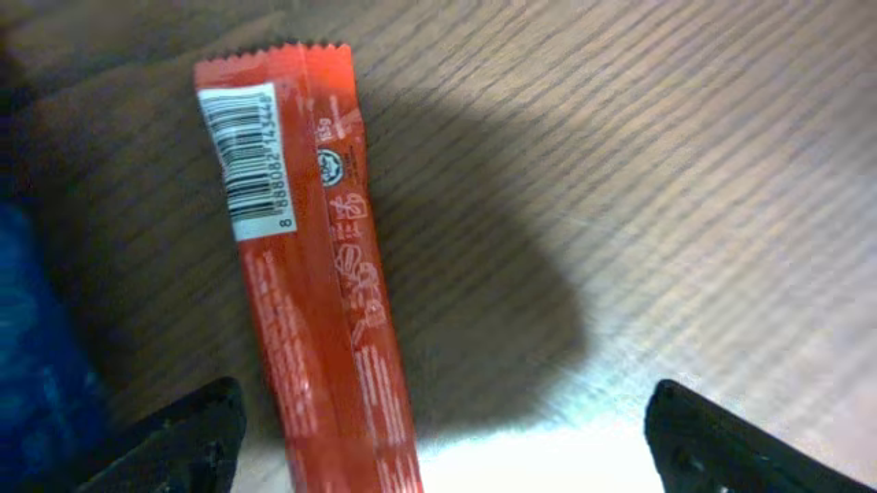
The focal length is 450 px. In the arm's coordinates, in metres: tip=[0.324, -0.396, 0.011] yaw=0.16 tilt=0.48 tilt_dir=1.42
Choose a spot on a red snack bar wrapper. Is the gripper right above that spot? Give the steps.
Red snack bar wrapper: pixel (330, 301)
Spot straight below the gripper: (429, 382)
Error right in the image ≈ -0.023 m
Error up in the image ≈ 0.022 m
Image right, in the arm's axes = (cos(yaw), sin(yaw)) = (cos(0.16), sin(0.16)) = (0.987, 0.159)
Image up, in the arm's axes = (-sin(yaw), cos(yaw)) = (-0.159, 0.987)
Move = error right × image right + error up × image up = -0.023 × (0.987, 0.159) + 0.022 × (-0.159, 0.987) = (-0.026, 0.018) m
New position = tip + move = (0.324, -0.396) + (-0.026, 0.018) = (0.298, -0.378) m
Distance to move = √((-0.026)² + 0.018²) = 0.032 m
Lined up (within 0.02 m)? 0.032 ≥ 0.02, so no
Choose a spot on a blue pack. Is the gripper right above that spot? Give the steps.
Blue pack: pixel (41, 344)
Spot straight below the gripper: (429, 382)
Error right in the image ≈ -0.080 m
Error up in the image ≈ 0.013 m
Image right, in the arm's axes = (cos(yaw), sin(yaw)) = (cos(0.16), sin(0.16)) = (0.987, 0.159)
Image up, in the arm's axes = (-sin(yaw), cos(yaw)) = (-0.159, 0.987)
Move = error right × image right + error up × image up = -0.080 × (0.987, 0.159) + 0.013 × (-0.159, 0.987) = (-0.081, 0.000) m
New position = tip + move = (0.324, -0.396) + (-0.081, 0.000) = (0.243, -0.396) m
Distance to move = √((-0.081)² + 0.000²) = 0.081 m
Lined up (within 0.02 m)? 0.081 ≥ 0.02, so no
